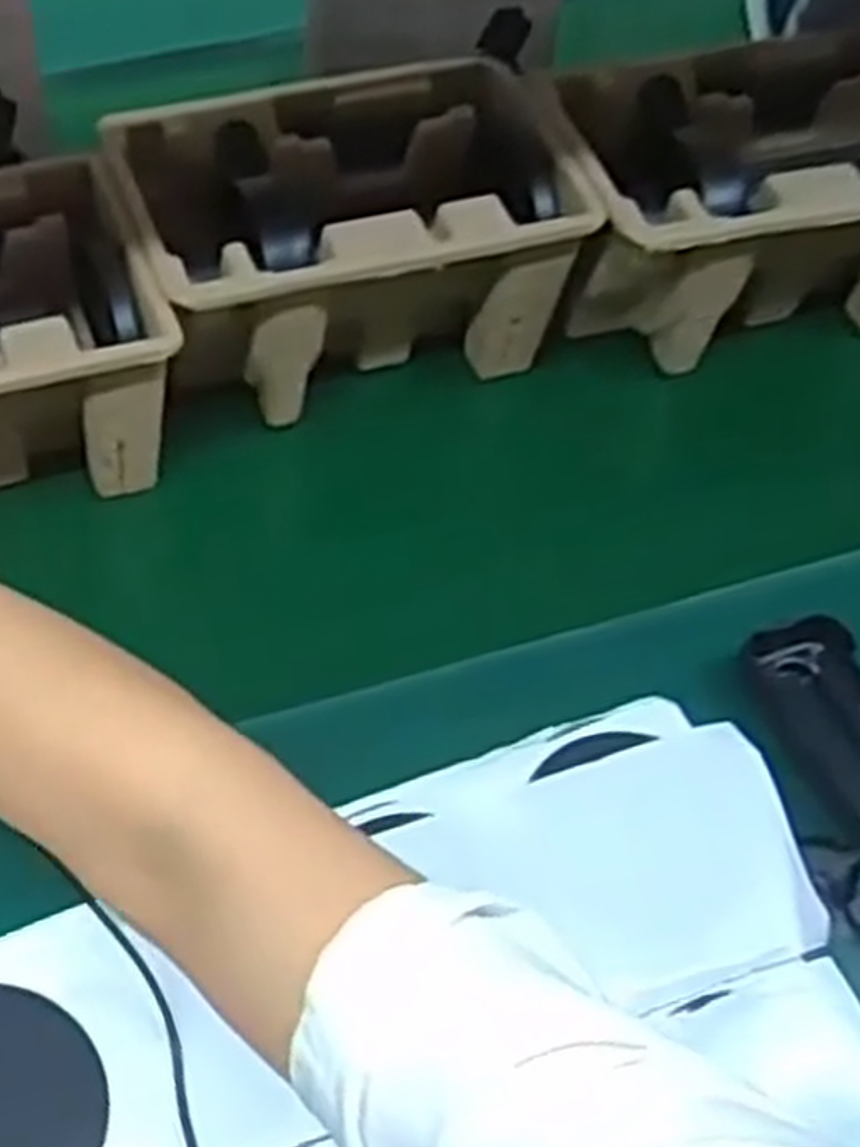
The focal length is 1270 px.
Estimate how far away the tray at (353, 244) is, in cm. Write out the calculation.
Edge pixels: (164, 295), (599, 197)
Real size ≈ 23.9 cm
Size in pixels = sqrt((599 - 164)^2 + (295 - 197)^2) = 446 px
Distance from the camera = focal length * real size / size in pixels = 1270 * 23.9 / 446 = 68.1 cm
